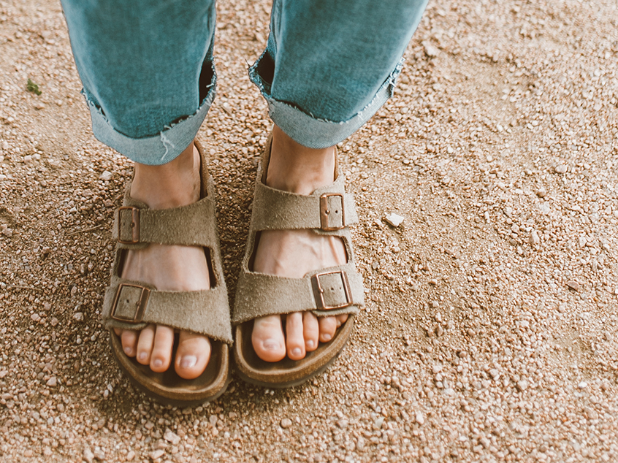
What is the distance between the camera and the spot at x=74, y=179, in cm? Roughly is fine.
76

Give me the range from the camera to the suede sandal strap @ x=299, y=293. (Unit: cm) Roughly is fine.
63

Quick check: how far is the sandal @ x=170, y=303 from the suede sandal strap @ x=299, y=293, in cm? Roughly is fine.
11

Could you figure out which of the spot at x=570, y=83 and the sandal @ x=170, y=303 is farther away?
spot at x=570, y=83

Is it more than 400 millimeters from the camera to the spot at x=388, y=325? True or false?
true

